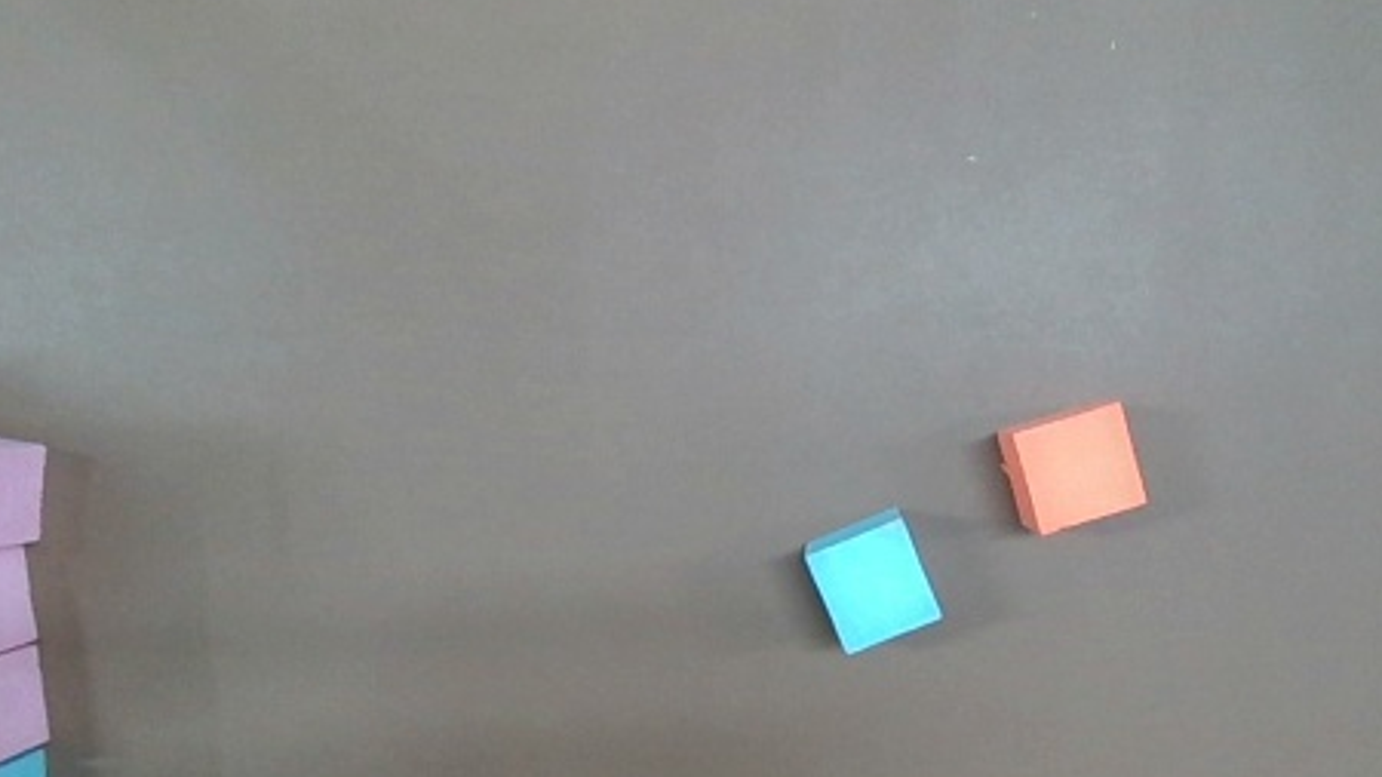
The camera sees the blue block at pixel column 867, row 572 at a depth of 66.2 cm.
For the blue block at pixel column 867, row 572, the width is 5.6 cm.
